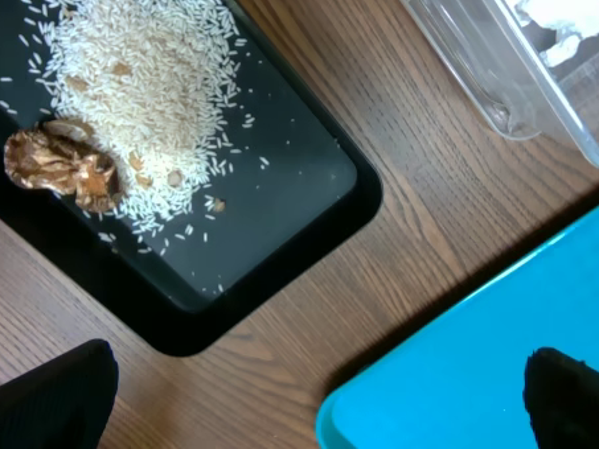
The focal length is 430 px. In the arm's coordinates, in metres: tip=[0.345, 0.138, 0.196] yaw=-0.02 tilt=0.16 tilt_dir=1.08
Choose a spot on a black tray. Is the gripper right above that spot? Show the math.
Black tray: at (302, 204)
Going straight down, the gripper lands at: (301, 169)
Error right in the image ≈ 0.000 m
Error up in the image ≈ -0.025 m
Image right, in the arm's axes = (cos(yaw), sin(yaw)) = (cos(-0.02), sin(-0.02)) = (1.000, -0.020)
Image up, in the arm's axes = (-sin(yaw), cos(yaw)) = (0.020, 1.000)
Move = error right × image right + error up × image up = 0.000 × (1.000, -0.020) + (-0.025) × (0.020, 1.000) = (-0.001, -0.025) m
New position = tip + move = (0.345, 0.138) + (-0.001, -0.025) = (0.344, 0.113) m
Length of the move = √((-0.001)² + (-0.025)²) = 0.025 m
Lined up (within 0.02 m)? 0.025 ≥ 0.02, so no
